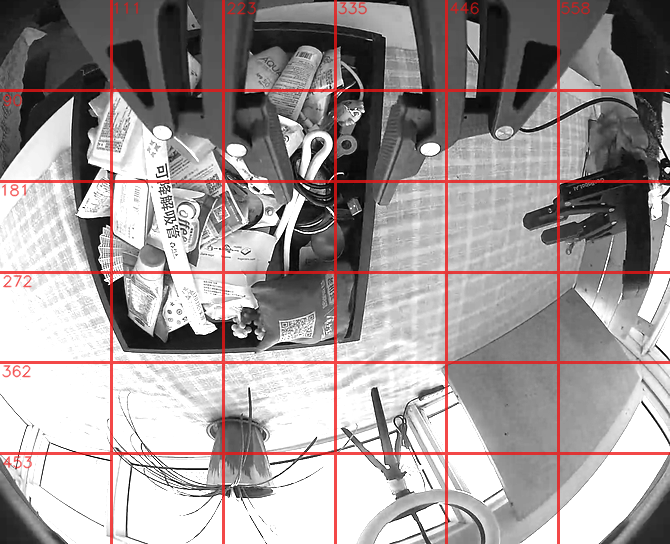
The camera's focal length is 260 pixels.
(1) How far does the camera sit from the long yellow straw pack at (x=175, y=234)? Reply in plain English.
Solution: The camera is 17.4 cm from the long yellow straw pack at (x=175, y=234).
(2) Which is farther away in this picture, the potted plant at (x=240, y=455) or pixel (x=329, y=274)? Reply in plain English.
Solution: I think the potted plant at (x=240, y=455).
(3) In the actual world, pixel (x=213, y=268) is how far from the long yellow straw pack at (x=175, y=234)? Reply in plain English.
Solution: Roughly 4.9 cm in a straight line.
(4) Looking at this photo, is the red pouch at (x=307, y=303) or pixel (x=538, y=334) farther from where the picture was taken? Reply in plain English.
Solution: Pixel (x=538, y=334) sits farther back.
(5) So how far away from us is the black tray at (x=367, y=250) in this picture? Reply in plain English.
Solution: 26.3 cm or so.
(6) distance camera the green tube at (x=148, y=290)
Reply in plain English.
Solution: Roughly 20.5 cm.
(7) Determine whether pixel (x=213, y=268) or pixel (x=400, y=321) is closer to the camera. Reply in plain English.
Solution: Pixel (x=213, y=268) is closer to the camera.
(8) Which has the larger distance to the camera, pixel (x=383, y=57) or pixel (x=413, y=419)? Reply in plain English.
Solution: Pixel (x=413, y=419), I'd say.
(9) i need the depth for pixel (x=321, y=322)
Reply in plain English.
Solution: Roughly 24.6 cm from the viewpoint.
